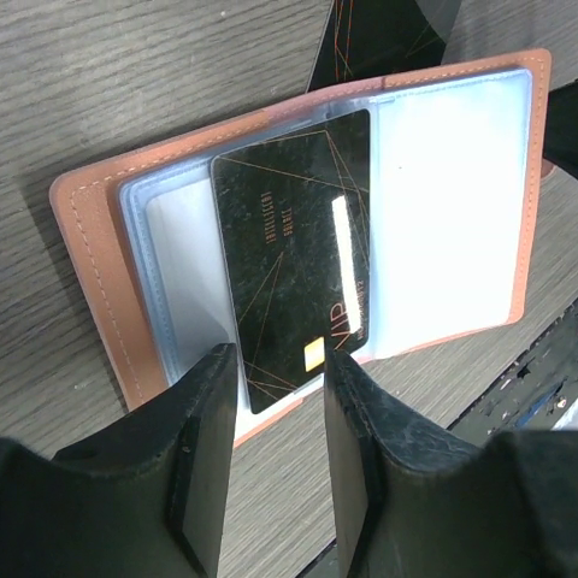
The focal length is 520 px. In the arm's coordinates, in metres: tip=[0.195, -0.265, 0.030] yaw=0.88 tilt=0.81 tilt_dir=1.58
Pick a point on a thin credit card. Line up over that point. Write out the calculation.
Thin credit card: at (288, 181)
Spot straight below the gripper: (259, 344)
Gap right in the image ≈ 0.009 m
Gap up in the image ≈ 0.047 m
Image right, in the arm's axes = (cos(yaw), sin(yaw)) = (cos(0.88), sin(0.88)) = (0.637, 0.771)
Image up, in the arm's axes = (-sin(yaw), cos(yaw)) = (-0.771, 0.637)
Move = gap right · image right + gap up · image up = 0.009 · (0.637, 0.771) + 0.047 · (-0.771, 0.637) = (-0.031, 0.037) m
Target = tip + move = (0.195, -0.265) + (-0.031, 0.037) = (0.164, -0.228) m
Length of the move = √((-0.031)² + 0.037²) = 0.048 m
Already lined up (within 0.02 m)? 0.048 ≥ 0.02, so no
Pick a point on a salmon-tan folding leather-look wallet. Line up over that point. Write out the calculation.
Salmon-tan folding leather-look wallet: at (447, 145)
Spot straight below the gripper: (259, 344)
Gap right in the image ≈ 0.068 m
Gap up in the image ≈ 0.054 m
Image right, in the arm's axes = (cos(yaw), sin(yaw)) = (cos(0.88), sin(0.88)) = (0.637, 0.771)
Image up, in the arm's axes = (-sin(yaw), cos(yaw)) = (-0.771, 0.637)
Move = gap right · image right + gap up · image up = 0.068 · (0.637, 0.771) + 0.054 · (-0.771, 0.637) = (0.002, 0.087) m
Target = tip + move = (0.195, -0.265) + (0.002, 0.087) = (0.197, -0.178) m
Length of the move = √(0.002² + 0.087²) = 0.087 m
Already lined up (within 0.02 m)? 0.087 ≥ 0.02, so no
